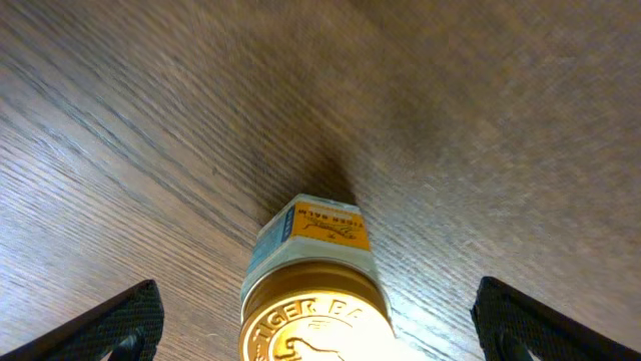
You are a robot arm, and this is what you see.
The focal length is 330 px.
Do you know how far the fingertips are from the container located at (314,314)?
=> 0.020 m
